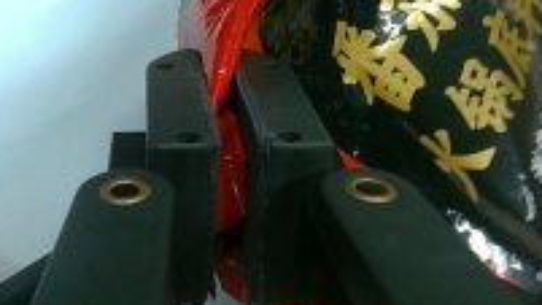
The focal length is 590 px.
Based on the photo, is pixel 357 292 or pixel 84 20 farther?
pixel 84 20

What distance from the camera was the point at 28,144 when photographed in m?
0.149

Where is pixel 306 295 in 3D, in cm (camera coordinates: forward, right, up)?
(9.0, 0.5, -2.1)

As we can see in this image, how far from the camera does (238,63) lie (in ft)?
0.350

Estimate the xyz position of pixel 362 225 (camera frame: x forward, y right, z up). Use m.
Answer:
(0.073, 0.010, -0.009)

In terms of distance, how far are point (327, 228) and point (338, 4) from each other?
7.6 centimetres

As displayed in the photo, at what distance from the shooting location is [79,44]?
168 mm

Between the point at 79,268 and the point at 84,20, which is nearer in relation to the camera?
the point at 79,268

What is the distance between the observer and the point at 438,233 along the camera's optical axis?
0.238ft

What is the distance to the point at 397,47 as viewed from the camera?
13.9 centimetres

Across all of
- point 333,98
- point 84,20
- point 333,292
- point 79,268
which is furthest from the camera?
point 84,20

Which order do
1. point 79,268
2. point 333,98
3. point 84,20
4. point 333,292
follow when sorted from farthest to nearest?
point 84,20, point 333,98, point 333,292, point 79,268

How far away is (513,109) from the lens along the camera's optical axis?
0.472ft

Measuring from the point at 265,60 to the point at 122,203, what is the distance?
48mm

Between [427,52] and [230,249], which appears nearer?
[230,249]

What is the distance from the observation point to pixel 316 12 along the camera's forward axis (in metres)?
0.134

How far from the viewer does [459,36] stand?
0.484 ft

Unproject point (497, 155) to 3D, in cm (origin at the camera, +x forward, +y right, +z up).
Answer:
(13.5, 4.8, 0.0)

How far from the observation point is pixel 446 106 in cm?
13.5

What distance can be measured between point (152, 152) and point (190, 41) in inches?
1.92

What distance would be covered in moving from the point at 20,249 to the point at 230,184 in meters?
0.072

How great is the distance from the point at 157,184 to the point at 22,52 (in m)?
0.106
